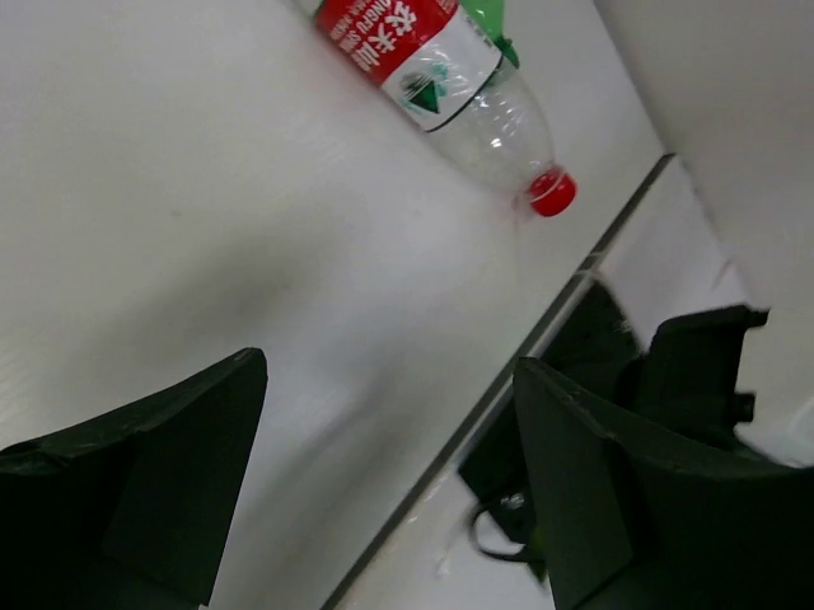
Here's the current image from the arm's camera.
In the gripper's forward direction, the gap from the tips to the red label located at (x=377, y=32) measures 18.9 centimetres.
The horizontal offset in the image from the tool tip to the red label located at (x=377, y=32) is 1.1 centimetres left.
